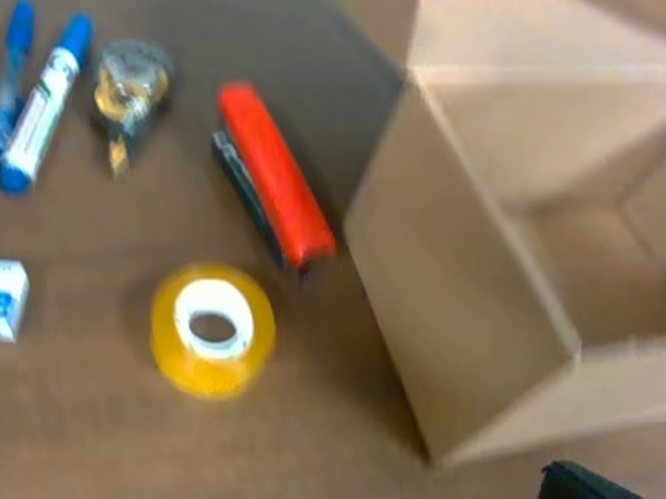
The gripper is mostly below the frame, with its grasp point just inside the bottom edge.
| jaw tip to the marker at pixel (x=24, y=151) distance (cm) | 25.1 |
